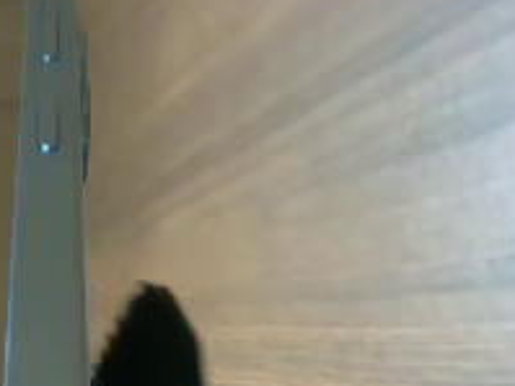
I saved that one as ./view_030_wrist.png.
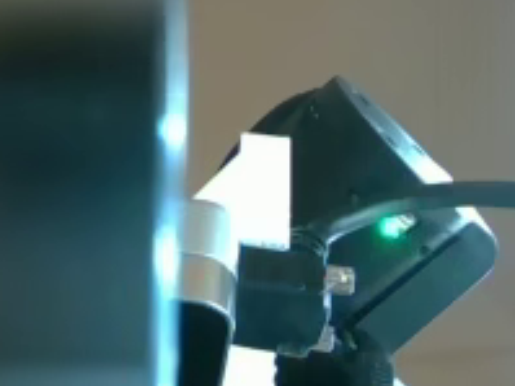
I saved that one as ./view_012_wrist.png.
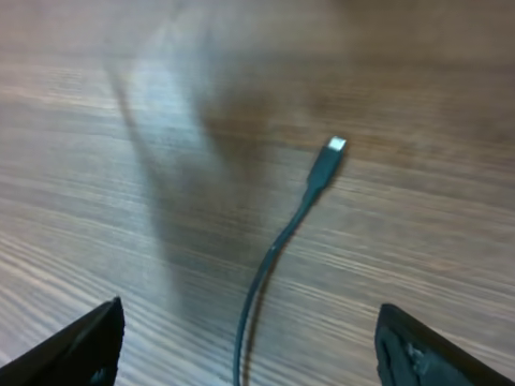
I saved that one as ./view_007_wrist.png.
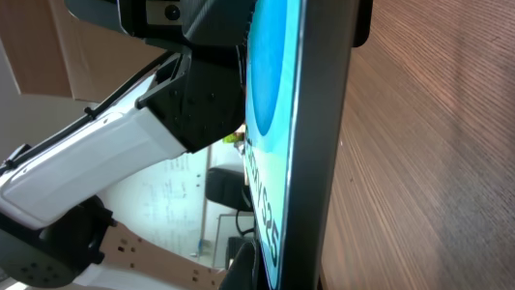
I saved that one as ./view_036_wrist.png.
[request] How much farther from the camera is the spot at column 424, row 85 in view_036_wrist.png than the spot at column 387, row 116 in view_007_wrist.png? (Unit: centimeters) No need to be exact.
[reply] 9
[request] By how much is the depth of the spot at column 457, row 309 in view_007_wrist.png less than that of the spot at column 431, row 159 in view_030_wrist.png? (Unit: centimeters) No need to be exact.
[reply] 17
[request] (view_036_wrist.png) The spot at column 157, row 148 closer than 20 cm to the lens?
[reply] Nope
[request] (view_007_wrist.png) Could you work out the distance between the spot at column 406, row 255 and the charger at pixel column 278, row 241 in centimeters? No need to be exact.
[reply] 7
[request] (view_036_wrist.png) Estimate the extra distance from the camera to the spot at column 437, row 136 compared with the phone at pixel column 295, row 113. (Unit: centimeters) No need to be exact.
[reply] 22
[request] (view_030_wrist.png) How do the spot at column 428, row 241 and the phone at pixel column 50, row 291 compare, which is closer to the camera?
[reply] phone at pixel column 50, row 291
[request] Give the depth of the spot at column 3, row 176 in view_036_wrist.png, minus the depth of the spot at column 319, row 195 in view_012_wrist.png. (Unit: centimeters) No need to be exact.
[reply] 5
